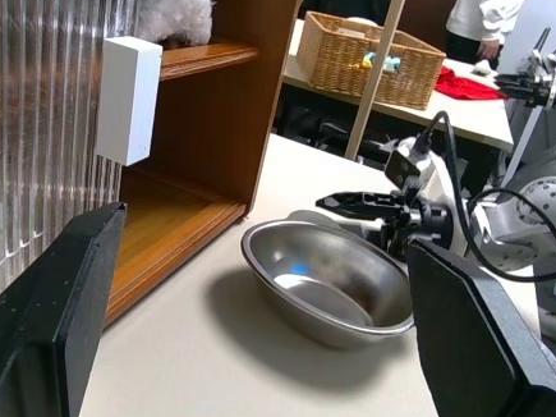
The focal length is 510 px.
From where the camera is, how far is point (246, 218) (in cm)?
50.3

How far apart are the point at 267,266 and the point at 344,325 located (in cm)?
9.9

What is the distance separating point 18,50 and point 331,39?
924 mm

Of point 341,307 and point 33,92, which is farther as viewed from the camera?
point 341,307

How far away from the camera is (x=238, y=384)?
0.32 meters

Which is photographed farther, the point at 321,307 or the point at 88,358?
the point at 321,307

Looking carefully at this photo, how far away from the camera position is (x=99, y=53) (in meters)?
0.21

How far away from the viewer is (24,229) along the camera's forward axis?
0.21 metres

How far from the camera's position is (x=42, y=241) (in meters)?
0.22

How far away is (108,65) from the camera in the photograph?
0.702ft

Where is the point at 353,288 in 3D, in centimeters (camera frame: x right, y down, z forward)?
(6.2, 6.6, 42.5)

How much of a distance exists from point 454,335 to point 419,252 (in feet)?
0.07

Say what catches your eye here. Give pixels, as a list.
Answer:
- person [490, 7]

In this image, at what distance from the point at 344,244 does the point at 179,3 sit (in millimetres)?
236

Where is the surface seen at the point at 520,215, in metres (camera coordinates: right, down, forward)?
(0.208, 0.006, 0.450)

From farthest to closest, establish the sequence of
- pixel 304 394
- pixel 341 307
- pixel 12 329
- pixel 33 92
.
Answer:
1. pixel 341 307
2. pixel 304 394
3. pixel 33 92
4. pixel 12 329

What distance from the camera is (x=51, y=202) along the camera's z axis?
0.22 metres

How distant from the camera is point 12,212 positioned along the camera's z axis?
19.6cm
